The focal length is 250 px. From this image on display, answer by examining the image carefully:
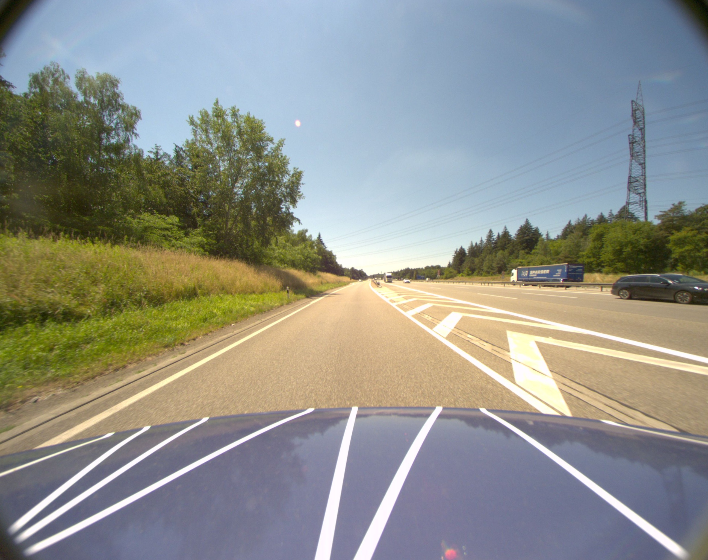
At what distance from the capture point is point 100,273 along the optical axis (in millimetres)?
7642

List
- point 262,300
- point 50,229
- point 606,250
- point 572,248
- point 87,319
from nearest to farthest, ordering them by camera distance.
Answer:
point 87,319 < point 262,300 < point 50,229 < point 606,250 < point 572,248

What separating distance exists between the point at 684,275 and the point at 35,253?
80668mm

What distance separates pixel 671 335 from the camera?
685 cm

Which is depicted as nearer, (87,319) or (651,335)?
(87,319)

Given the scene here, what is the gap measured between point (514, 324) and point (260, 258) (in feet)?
96.7

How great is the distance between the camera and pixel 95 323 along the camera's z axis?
5.94m

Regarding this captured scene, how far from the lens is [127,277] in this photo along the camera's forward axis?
8.15 metres

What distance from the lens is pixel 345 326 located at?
350 inches

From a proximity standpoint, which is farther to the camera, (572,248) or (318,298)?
(572,248)

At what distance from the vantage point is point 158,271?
9777 millimetres

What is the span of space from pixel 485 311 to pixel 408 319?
478cm

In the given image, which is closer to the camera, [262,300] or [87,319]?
[87,319]

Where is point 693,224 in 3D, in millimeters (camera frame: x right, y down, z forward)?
(72779, -12553, 53491)

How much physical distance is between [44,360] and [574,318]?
15218 millimetres

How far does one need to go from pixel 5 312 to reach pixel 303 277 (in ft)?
105

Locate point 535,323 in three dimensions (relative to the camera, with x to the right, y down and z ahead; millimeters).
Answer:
(6544, 1490, 9047)

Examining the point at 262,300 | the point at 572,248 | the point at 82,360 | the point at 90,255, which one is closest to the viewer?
the point at 82,360

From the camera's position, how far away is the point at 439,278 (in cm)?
7543

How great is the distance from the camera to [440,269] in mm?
75275

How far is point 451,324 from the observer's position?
30.3ft

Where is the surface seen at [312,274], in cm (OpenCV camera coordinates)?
(-809, -164, 4734)

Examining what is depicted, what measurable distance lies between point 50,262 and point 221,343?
4.93 meters
